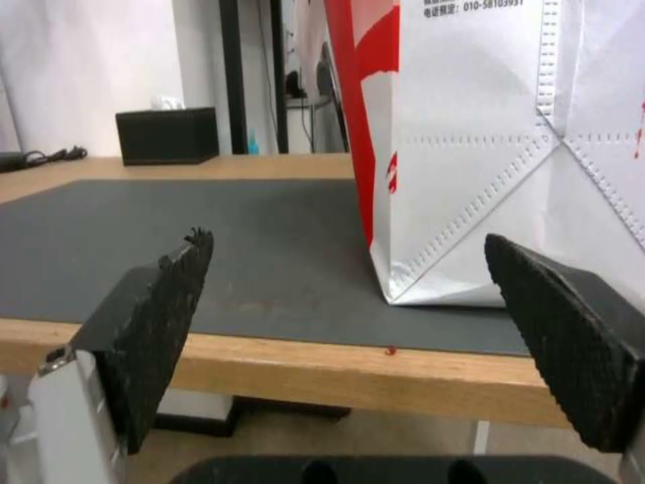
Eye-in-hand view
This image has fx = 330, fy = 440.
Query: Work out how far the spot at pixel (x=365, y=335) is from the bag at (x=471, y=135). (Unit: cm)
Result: That's roughly 13.1 cm.
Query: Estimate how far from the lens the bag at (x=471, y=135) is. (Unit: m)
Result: Estimated at 0.225 m.
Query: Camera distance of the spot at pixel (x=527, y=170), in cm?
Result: It's 22.0 cm away.
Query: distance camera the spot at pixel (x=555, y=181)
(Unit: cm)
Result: Close to 21.6 cm.
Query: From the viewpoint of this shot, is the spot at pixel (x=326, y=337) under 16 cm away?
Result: Nope
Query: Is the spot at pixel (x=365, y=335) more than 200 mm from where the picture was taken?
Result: Yep
